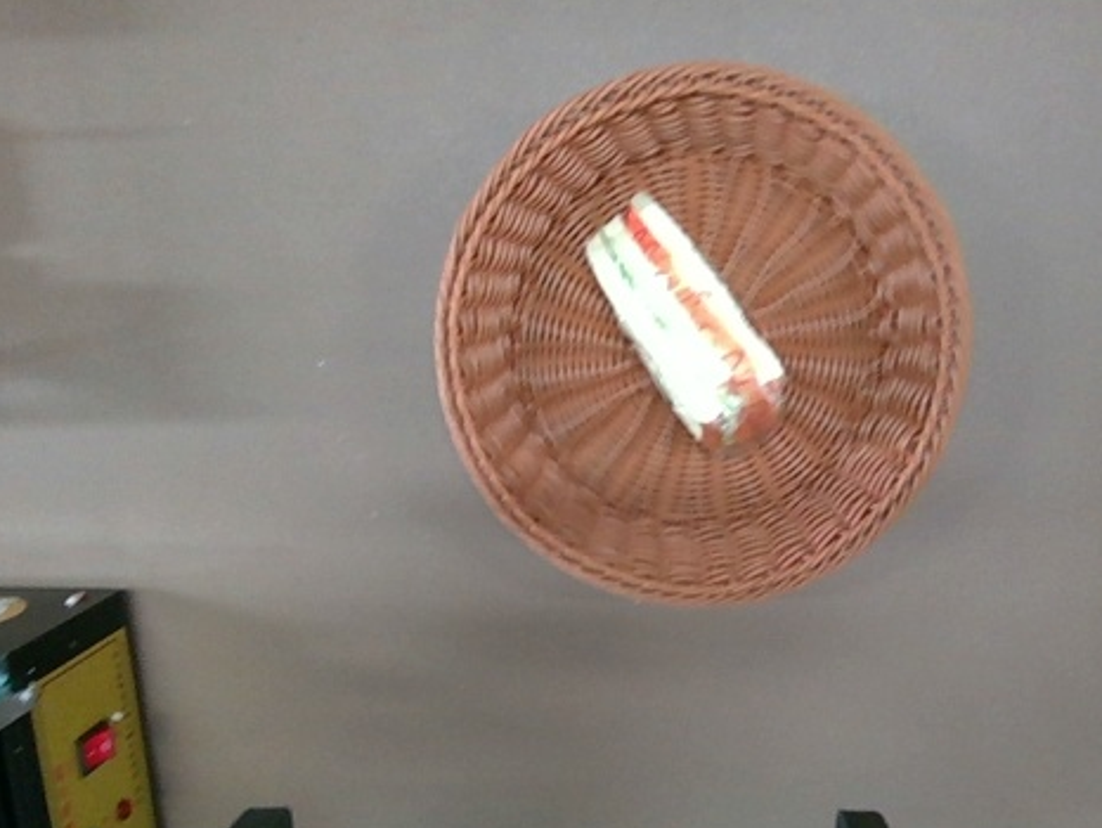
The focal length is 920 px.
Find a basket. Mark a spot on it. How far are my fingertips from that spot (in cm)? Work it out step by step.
Where the fingertips would meet: pixel (572, 824), depth ≈ 16.3 cm
Basket: pixel (805, 204), depth ≈ 52.5 cm
Ahead = object depth - fingertip depth = 52.5 - 16.3 = 36.2 cm
Right of the fingertips ≈ 10.7 cm
Down from the fingertips ≈ -23.9 cm
Straight-line distance = √(ahead² + right² + down²) = √(36.2² + 10.7² + (-23.9)²) = 44.7 cm
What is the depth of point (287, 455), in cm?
58.4
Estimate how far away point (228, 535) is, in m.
0.599
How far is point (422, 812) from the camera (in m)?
0.644
